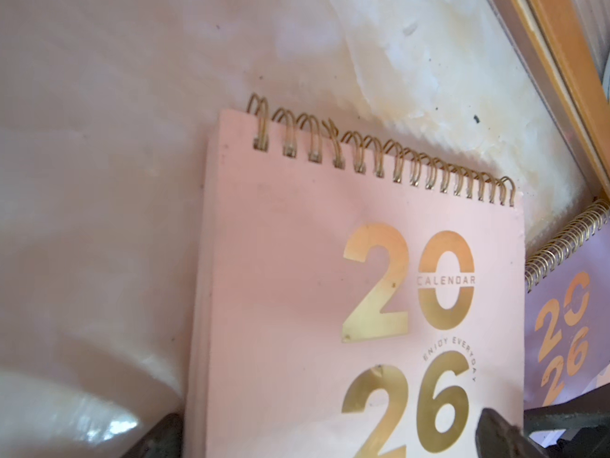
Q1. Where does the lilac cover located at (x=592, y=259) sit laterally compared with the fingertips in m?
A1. 0.178 m right

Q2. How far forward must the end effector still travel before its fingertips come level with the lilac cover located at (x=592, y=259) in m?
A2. 0.119 m

